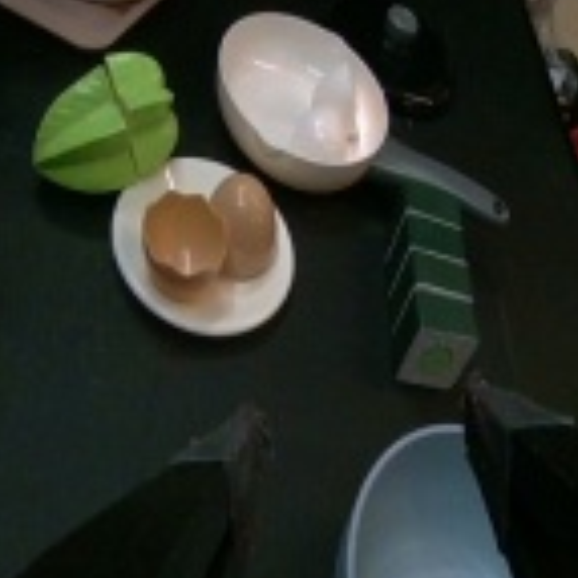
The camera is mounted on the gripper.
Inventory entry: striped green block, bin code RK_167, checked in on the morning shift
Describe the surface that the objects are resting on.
A dark, nearly black tabletop
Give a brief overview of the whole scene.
On a dark surface, a small white plate holds a brown egg and a cracked brown eggshell, next to a bright green ridged object. A pale pan or ladle with a gray handle sits near a dark green block with light stripes. Part of a light blue bowl-like container shows at the bottom, between two dark gripper fingers.
Next: the surface at <240, 357> or the spot at <381, 531>, which is closer to the camera?
the spot at <381, 531>
From this vantage point, how far off is the surface at <446, 555>? A rough figure will do. Write numbers in words.
twenty-three centimetres
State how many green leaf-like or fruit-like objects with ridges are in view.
Just one
what's the gap in depth from the surface at <390, 571> to the surface at <390, 54>
A rough figure will do. Write numbers in words.
sixteen centimetres
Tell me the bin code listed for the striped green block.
The bin code for the striped green block is RK_167.
Which of the surface at <329, 491> and the surface at <260, 66> is at the front, depth-wise?
the surface at <329, 491>
